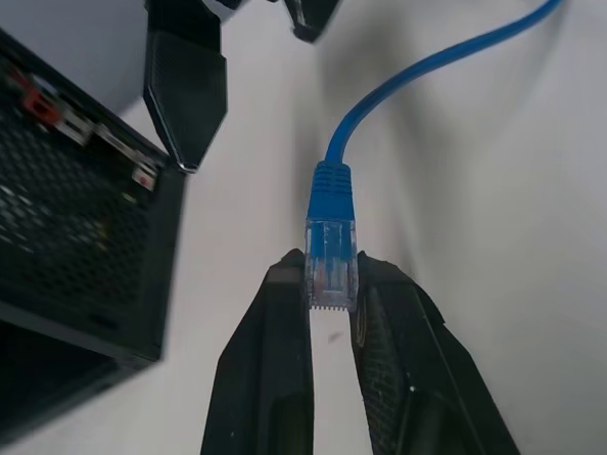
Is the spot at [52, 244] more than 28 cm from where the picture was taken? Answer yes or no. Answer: no
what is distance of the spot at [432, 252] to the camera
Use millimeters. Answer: 159 mm
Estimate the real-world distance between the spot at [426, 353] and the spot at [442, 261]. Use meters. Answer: 0.096 m
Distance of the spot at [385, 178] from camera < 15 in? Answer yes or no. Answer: yes
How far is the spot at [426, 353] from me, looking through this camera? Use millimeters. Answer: 64 mm
